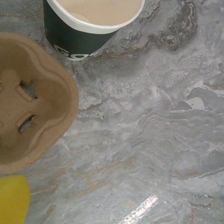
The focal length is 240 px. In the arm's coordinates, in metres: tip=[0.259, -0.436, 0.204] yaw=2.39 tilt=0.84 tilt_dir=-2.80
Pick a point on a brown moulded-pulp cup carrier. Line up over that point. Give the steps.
Brown moulded-pulp cup carrier: at (8, 106)
Spot straight below the gripper: (68, 175)
Gap right in the picture: about -0.066 m
Gap up in the picture: about 0.064 m
Picture right, in the arm's axes = (cos(yaw), sin(yaw)) = (cos(2.39), sin(2.39)) = (-0.731, 0.683)
Picture up, in the arm's axes = (-sin(yaw), cos(yaw)) = (-0.683, -0.731)
Move = gap right * picture right + gap up * picture up = -0.066 * (-0.731, 0.683) + 0.064 * (-0.683, -0.731) = (0.005, -0.092) m
Goal = tip + move = (0.259, -0.436) + (0.005, -0.092) = (0.264, -0.528) m
Distance to move = sqrt(0.005^2 + (-0.092)^2) = 0.092 m
Already lined up (within 0.02 m)? 0.092 >= 0.02, so no
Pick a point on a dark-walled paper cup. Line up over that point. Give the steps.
Dark-walled paper cup: at (76, 41)
Spot straight below the gripper: (68, 175)
Gap right in the picture: about -0.017 m (measured parallel to the ground, though from here the point appears right of the landing spot)
Gap up in the picture: about 0.116 m
Picture right, in the arm's axes = (cos(yaw), sin(yaw)) = (cos(2.39), sin(2.39)) = (-0.731, 0.683)
Picture up, in the arm's axes = (-sin(yaw), cos(yaw)) = (-0.683, -0.731)
Move = gap right * picture right + gap up * picture up = -0.017 * (-0.731, 0.683) + 0.116 * (-0.683, -0.731) = (-0.067, -0.096) m
Goal = tip + move = (0.259, -0.436) + (-0.067, -0.096) = (0.192, -0.532) m
Distance to move = sqrt((-0.067)^2 + (-0.096)^2) = 0.117 m
Already lined up (within 0.02 m)? 0.117 >= 0.02, so no
